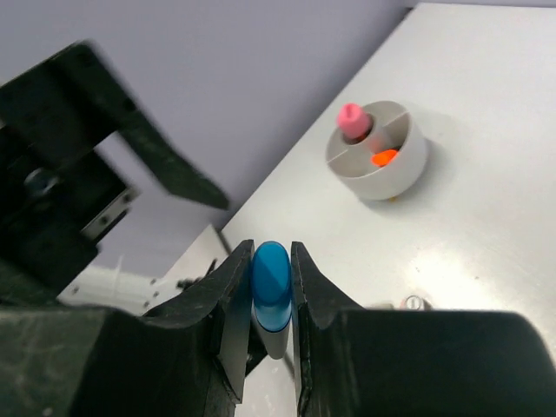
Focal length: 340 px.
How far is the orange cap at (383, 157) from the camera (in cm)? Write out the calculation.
Real size ≈ 4.0 cm
Opposite edges: (371, 162), (396, 154)
Size in pixels = √((396 - 371)² + (162 - 154)²) = 26 px
Distance from the camera = focal length × real size / size in pixels = 340 × 4.0 / 26 = 52.3 cm
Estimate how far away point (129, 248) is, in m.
0.804
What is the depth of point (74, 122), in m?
0.201
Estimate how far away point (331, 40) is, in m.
0.772
